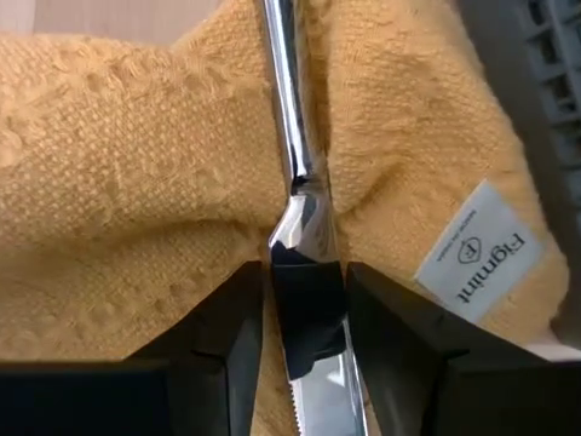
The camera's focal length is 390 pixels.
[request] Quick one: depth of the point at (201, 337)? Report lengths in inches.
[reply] Approximately 2.5 inches
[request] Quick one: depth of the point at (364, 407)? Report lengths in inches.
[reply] Approximately 4.1 inches
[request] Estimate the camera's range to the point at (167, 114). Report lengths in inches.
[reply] Approximately 3.5 inches
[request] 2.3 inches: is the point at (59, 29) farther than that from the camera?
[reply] Yep
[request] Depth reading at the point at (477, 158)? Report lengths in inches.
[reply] Approximately 4.2 inches
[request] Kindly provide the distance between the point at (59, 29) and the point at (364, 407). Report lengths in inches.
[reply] Approximately 5.0 inches
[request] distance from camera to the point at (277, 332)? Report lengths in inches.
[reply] Approximately 4.0 inches
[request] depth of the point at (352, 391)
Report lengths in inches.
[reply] Approximately 4.1 inches
